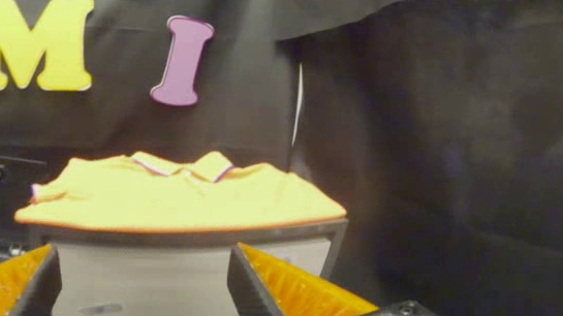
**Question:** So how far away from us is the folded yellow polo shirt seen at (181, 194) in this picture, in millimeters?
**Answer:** Approximately 404 millimeters.

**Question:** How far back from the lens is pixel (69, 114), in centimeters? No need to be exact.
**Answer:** Around 75 centimeters.

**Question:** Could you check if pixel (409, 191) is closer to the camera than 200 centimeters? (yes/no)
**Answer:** yes

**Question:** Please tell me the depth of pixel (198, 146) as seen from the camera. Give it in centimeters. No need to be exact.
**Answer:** About 96 centimeters from the camera.

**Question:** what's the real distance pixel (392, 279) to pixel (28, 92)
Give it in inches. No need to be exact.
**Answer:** Close to 43 inches.

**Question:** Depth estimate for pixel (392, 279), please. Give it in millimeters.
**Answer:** About 750 millimeters.

